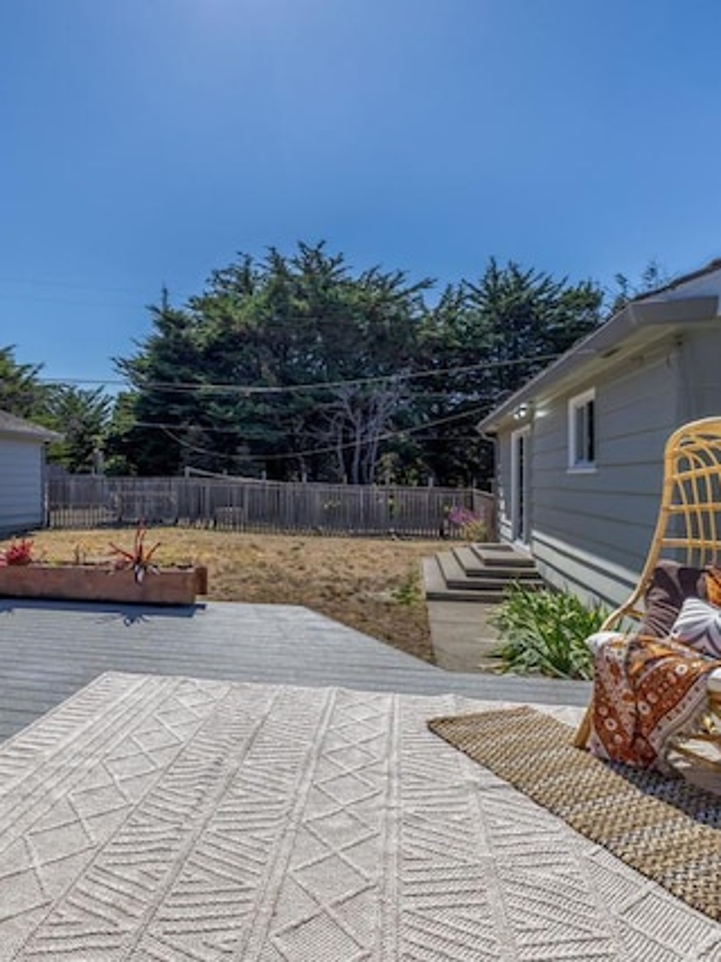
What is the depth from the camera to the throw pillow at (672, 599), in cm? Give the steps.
Edges: (683, 563), (661, 637)
Physical span across the line of sight ≈ 36.0 cm
Span in the image = √((683 − 661)² + (637 − 563)²) = 77 px
Focal length ≈ 650 px
Depth = focal length × physical span / span in the image = 650 × 36.0 / 77 = 303.9 cm
